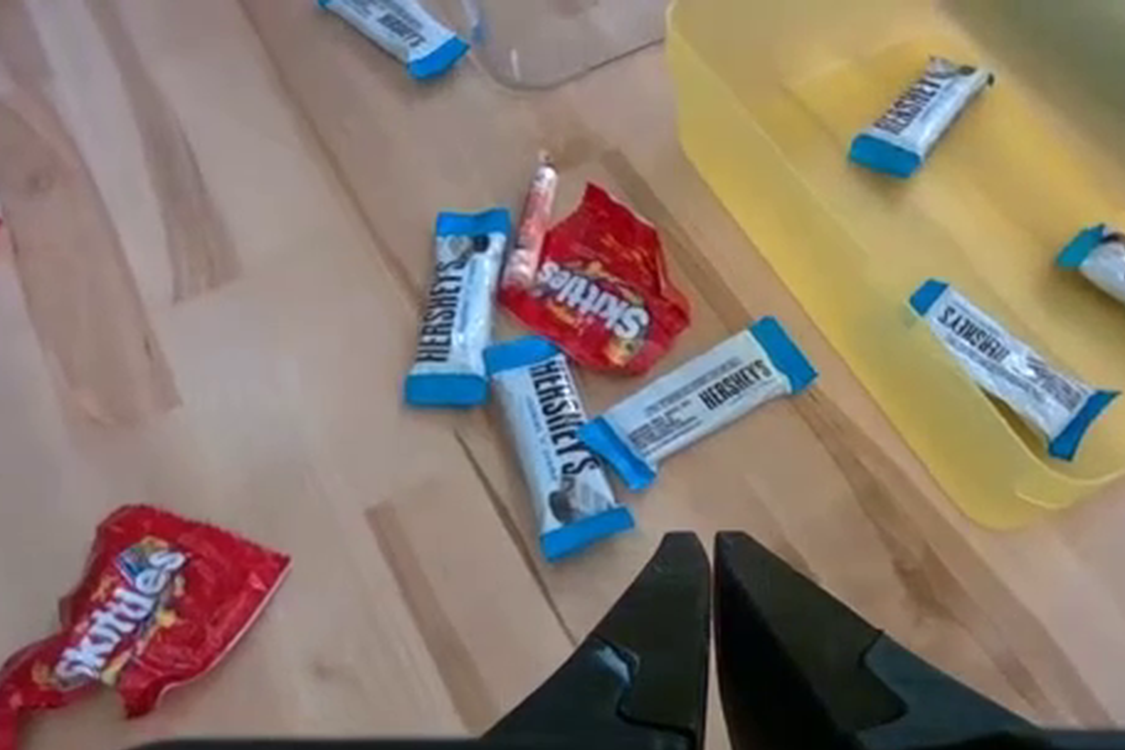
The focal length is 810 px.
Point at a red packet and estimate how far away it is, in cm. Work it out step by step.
Location: (600, 304)
Opposite edges: (562, 346), (658, 233)
Size in pixels = √((658 − 562)² + (346 − 233)²) = 148 px
Physical size ≈ 6.5 cm
Distance from the camera = focal length × physical size ÷ size in pixels = 810 × 6.5 ÷ 148 = 35.6 cm
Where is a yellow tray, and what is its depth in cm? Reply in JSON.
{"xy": [1116, 136], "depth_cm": 38.1}
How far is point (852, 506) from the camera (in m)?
0.304
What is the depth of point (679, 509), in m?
0.302
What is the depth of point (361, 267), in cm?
34.9
